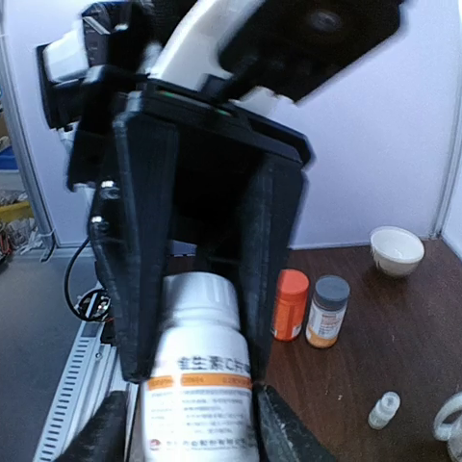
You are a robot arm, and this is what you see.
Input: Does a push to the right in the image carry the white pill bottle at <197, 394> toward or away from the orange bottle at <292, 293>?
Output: toward
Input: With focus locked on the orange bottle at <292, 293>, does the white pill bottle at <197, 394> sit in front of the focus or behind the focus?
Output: in front of the focus
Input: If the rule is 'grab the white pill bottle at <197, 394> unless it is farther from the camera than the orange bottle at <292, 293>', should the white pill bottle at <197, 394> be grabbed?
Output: yes
